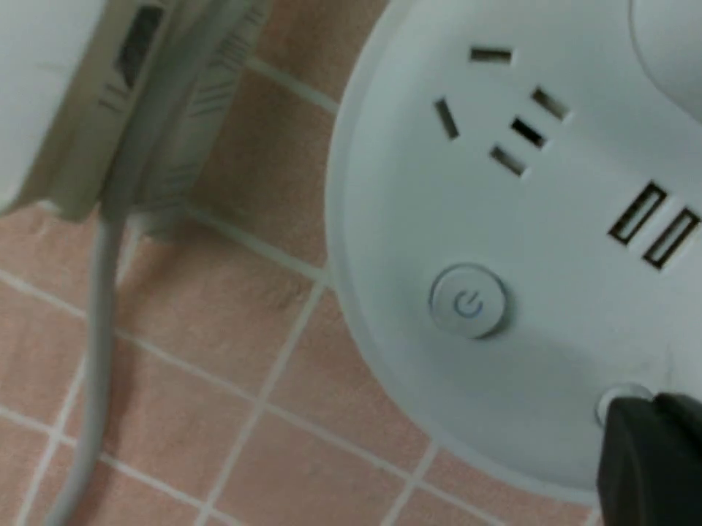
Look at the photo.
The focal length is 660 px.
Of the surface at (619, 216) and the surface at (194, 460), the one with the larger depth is the surface at (194, 460).
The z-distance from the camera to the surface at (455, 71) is thirteen centimetres.
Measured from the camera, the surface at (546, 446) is fifteen centimetres away.
